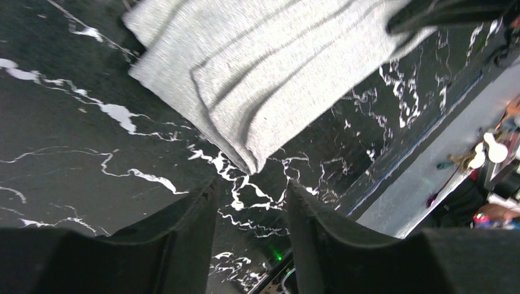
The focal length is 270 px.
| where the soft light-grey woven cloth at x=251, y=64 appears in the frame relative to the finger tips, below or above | above |
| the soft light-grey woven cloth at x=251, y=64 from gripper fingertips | 9.2 cm |
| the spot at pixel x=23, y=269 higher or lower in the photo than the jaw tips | lower |
